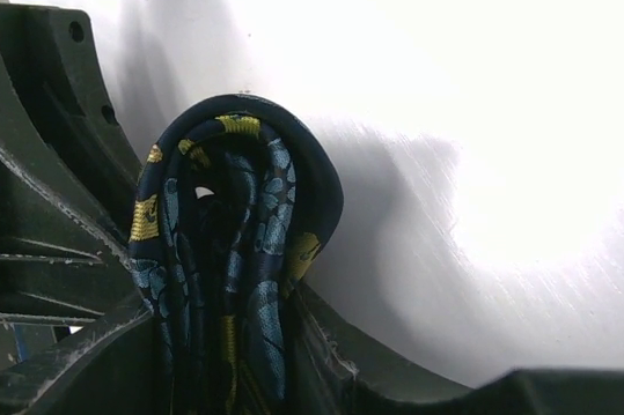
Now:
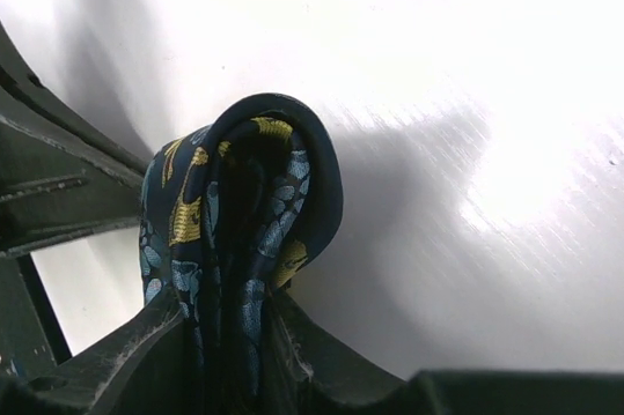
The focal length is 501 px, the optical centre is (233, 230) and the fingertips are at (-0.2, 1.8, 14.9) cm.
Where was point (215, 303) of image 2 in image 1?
[179, 299]
